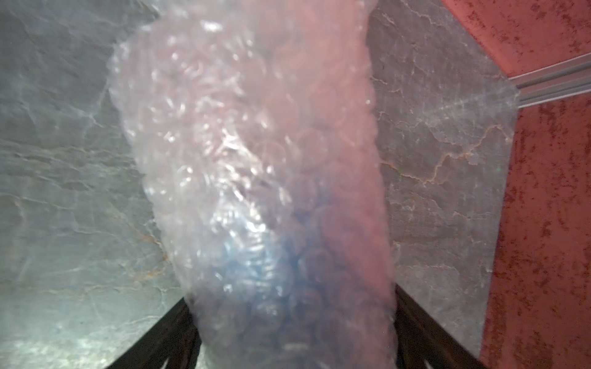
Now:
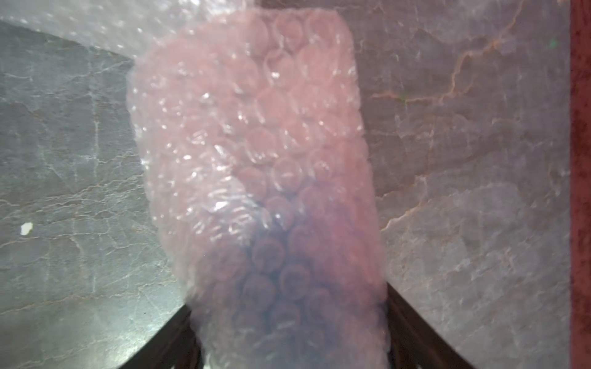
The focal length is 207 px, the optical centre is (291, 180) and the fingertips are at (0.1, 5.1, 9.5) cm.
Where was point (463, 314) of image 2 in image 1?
out of view
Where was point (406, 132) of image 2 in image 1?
[395, 201]
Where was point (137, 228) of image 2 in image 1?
[112, 214]
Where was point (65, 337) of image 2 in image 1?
out of view
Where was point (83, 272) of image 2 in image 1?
[14, 250]
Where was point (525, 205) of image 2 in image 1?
[461, 289]
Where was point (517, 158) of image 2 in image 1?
[463, 248]
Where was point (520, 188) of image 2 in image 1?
[460, 274]
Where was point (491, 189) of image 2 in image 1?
[442, 269]
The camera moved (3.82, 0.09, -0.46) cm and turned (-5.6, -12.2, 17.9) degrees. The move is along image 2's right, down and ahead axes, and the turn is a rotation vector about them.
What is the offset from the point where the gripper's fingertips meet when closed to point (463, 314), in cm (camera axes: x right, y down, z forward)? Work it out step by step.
Match in image 1: out of view, so can't triangulate
Depth ≈ 18.4 cm
Right of the camera ≈ 15.3 cm
Down from the camera ≈ 11.1 cm
From the fingertips = (right, down, depth) − fingertips = (15.3, 11.1, 18.4) − (0.1, 5.1, 9.5) = (15.2, 6.0, 8.9) cm
Between the fingers? no
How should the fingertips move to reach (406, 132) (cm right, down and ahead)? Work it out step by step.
Match in image 1: (395, 201)
Lens distortion: small
Without the rotation = (395, 201) rotated by (5.6, 12.2, -17.9) degrees = (456, 137)
Disparity in x = 456 − 406 = 50 px
Pixels from centre = 456 − 291 = 165 px
Depth = (focal length × move right − pixels from centre × move ahead) / disparity = (207 × 3.82 − 165 × (-0.46)) / 50 = (790.74 − (-75.9)) / 50 = 866.64 / 50 = 17.3 cm
Right of the camera ≈ 9.6 cm
Down from the camera ≈ -3.7 cm
From the fingertips = (right, down, depth) − fingertips = (9.6, -3.7, 17.3) − (0.1, 5.1, 9.5) = (9.5, -8.8, 7.8) cm
Between the fingers? no
